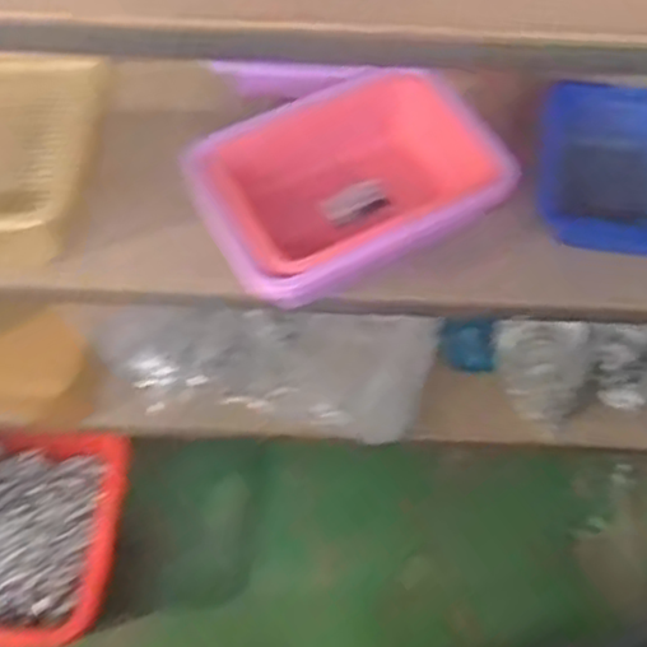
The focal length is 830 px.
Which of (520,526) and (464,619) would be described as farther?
(520,526)

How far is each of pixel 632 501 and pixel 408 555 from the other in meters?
0.387

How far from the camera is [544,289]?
87.2 cm

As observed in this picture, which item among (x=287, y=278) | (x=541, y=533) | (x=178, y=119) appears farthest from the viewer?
(x=541, y=533)

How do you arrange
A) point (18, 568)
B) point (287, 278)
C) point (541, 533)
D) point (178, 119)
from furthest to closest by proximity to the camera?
point (541, 533) → point (18, 568) → point (178, 119) → point (287, 278)

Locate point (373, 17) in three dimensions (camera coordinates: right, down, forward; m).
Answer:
(0.042, -0.259, 0.677)

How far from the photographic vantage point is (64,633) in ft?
4.021

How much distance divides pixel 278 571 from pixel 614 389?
1.937 feet

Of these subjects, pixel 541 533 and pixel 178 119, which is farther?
pixel 541 533

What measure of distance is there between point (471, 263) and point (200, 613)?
76.3cm

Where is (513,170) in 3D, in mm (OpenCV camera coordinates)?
(198, -159, 840)

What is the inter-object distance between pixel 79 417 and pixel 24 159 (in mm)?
457

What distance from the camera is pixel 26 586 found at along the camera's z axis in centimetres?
127.6

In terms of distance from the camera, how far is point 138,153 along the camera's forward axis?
3.549ft

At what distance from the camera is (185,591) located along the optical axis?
1.347 m

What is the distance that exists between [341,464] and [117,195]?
22.48 inches

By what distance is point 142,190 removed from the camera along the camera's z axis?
1.034 metres

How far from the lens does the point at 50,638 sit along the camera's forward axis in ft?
3.990

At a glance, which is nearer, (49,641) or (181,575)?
(49,641)

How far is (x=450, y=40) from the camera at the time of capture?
23.21 inches

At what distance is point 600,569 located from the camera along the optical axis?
1.389 meters

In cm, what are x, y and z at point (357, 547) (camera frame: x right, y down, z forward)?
(5.6, 34.2, 135.3)

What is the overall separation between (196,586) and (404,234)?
75.8 cm
